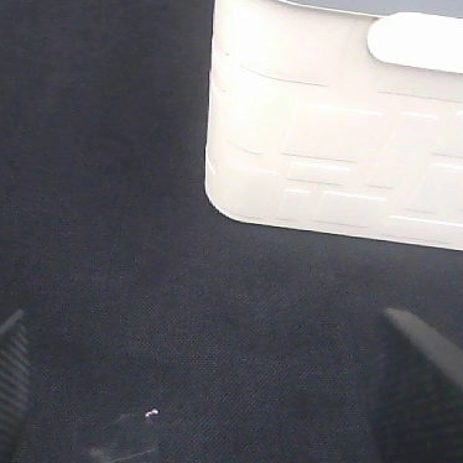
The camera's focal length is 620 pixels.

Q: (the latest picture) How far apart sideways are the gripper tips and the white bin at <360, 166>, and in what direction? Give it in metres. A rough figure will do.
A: Right 0.10 m
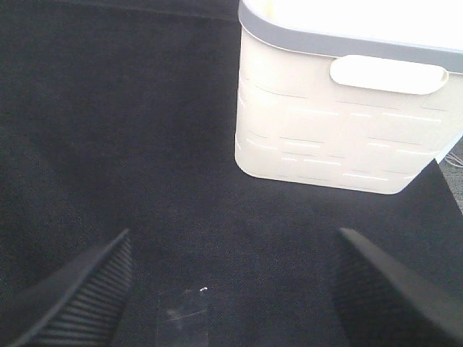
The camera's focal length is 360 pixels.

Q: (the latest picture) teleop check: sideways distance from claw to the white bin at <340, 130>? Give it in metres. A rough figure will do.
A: Right 0.11 m
